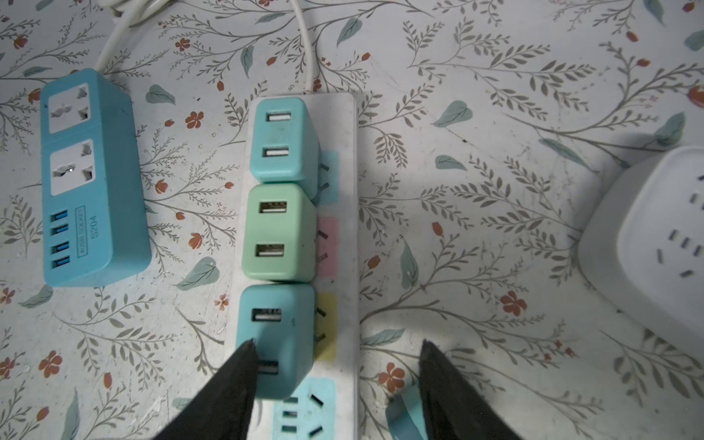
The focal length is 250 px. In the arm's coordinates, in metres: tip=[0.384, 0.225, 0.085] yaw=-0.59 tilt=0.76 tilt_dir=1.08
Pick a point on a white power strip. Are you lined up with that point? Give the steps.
White power strip: pixel (347, 267)
Going straight down, the gripper lands at: (343, 335)
Error right in the picture ≈ 0.003 m
Error up in the picture ≈ 0.036 m
Picture right, in the arm's axes = (cos(yaw), sin(yaw)) = (cos(-0.59), sin(-0.59)) = (0.831, -0.556)
Picture up, in the arm's axes = (-sin(yaw), cos(yaw)) = (0.556, 0.831)
Move = error right × picture right + error up × picture up = 0.003 × (0.831, -0.556) + 0.036 × (0.556, 0.831) = (0.023, 0.028) m
Target = tip + move = (0.384, 0.225) + (0.023, 0.028) = (0.407, 0.253) m
Distance to move = √(0.023² + 0.028²) = 0.036 m
Lined up (within 0.02 m)? 0.036 ≥ 0.02, so no
